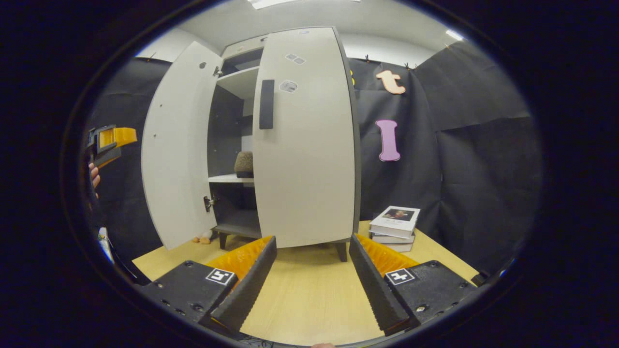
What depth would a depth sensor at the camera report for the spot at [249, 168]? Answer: around 16.1 in
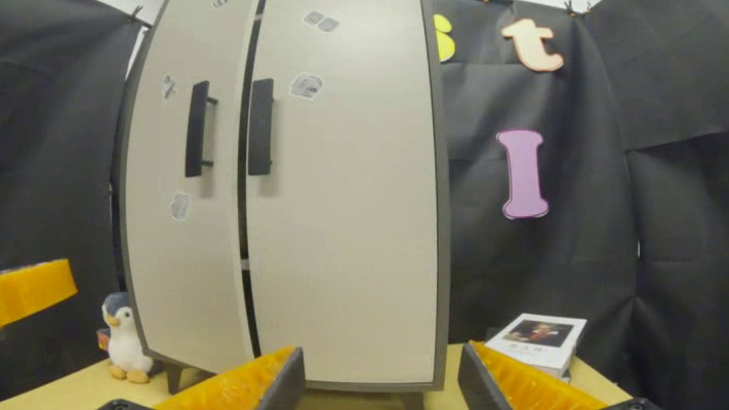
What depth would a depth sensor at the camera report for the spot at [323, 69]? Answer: around 16.0 in
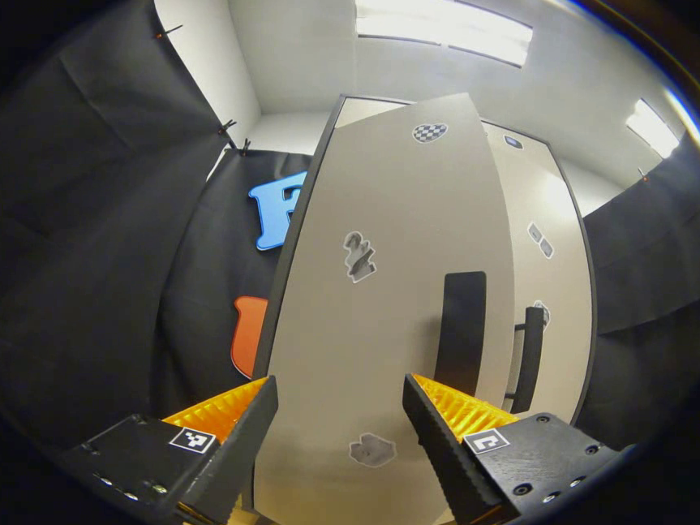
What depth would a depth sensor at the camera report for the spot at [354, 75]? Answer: around 54.3 in
